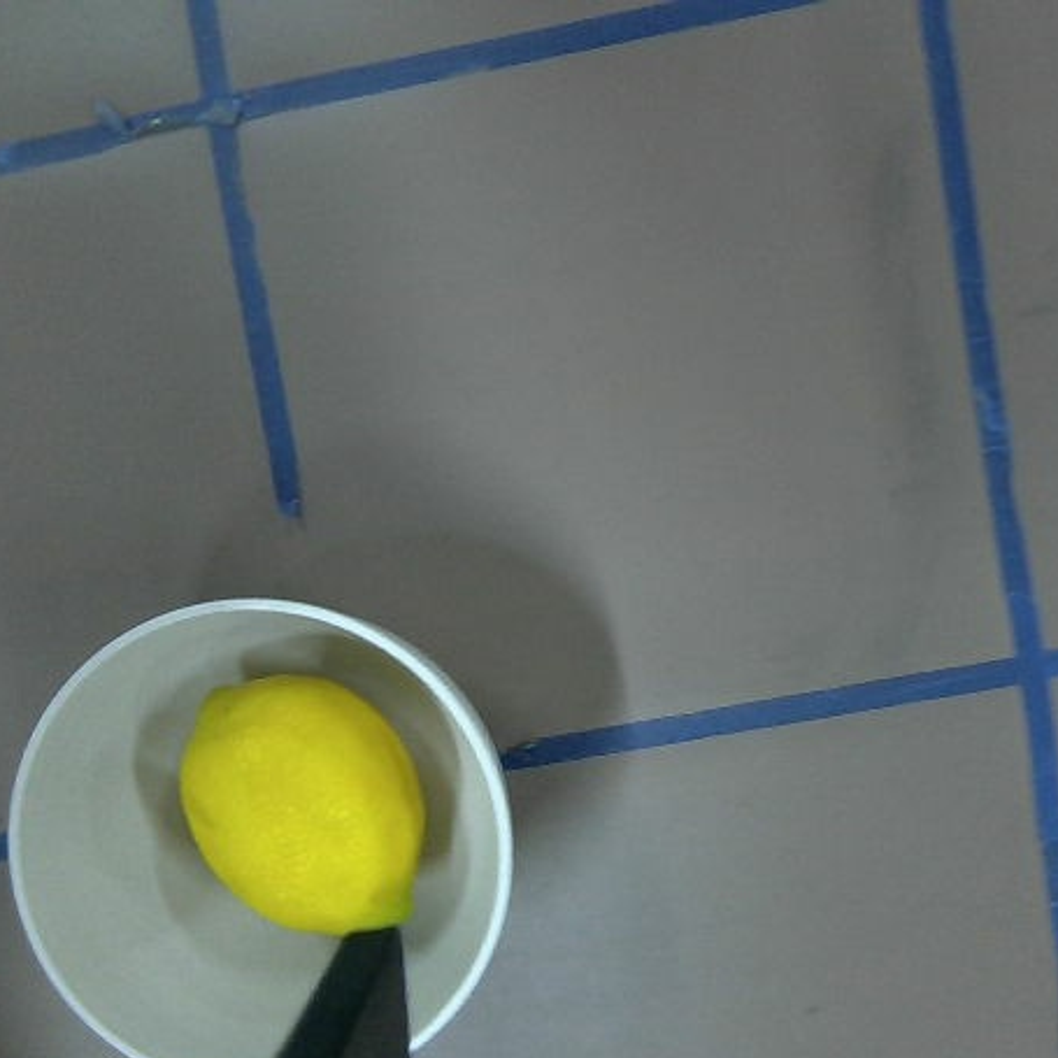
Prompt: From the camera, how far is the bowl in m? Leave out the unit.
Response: 0.35

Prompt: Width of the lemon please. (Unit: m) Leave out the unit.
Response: 0.08

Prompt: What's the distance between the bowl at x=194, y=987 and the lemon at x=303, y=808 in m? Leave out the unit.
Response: 0.08

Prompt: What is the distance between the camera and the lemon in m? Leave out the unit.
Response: 0.34

